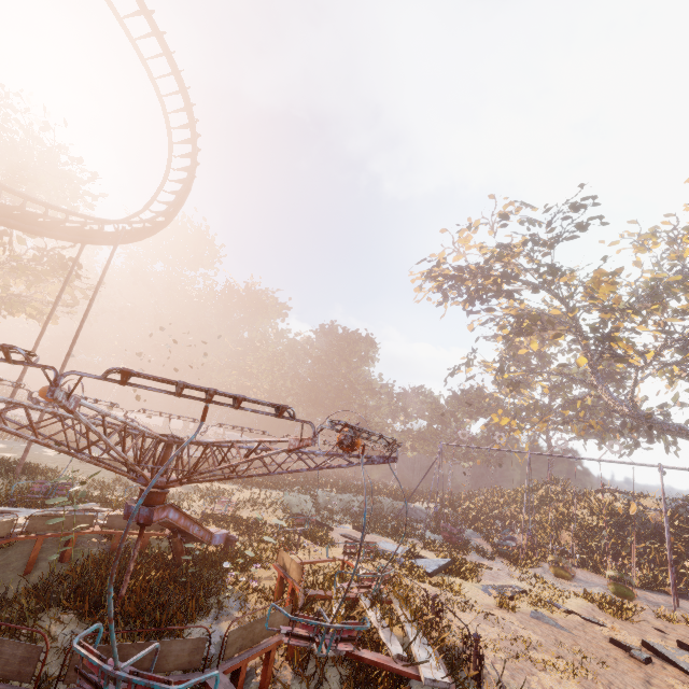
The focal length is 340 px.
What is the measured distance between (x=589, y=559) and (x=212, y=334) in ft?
197

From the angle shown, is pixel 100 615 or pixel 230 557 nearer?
pixel 100 615

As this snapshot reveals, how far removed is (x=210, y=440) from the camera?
6.09 metres

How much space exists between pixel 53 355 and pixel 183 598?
61704 millimetres

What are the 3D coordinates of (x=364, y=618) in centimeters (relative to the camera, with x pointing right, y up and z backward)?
(28, -391, -492)

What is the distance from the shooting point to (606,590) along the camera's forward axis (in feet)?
57.0

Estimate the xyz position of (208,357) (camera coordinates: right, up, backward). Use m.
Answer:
(-24.50, -2.42, -61.97)

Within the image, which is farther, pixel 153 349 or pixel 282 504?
pixel 153 349

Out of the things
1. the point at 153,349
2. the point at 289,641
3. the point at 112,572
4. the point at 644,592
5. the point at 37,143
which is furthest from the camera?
the point at 153,349

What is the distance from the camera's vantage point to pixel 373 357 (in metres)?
65.8

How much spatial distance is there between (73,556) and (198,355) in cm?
5662

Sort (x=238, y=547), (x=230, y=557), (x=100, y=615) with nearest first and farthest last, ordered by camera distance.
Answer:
(x=100, y=615)
(x=230, y=557)
(x=238, y=547)

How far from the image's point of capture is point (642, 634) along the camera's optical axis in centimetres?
1155

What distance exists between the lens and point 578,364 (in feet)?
90.2

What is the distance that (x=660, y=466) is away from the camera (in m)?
17.0

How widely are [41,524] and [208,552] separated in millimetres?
4193

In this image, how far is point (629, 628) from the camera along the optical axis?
11.9m

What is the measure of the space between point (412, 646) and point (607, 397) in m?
30.6

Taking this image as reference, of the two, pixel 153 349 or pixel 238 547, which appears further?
pixel 153 349

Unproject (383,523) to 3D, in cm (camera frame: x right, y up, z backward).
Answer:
(277, -1266, -2433)

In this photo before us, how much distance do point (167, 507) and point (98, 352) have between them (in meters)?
64.2

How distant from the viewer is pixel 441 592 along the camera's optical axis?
11125 millimetres

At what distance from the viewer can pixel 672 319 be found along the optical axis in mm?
24625
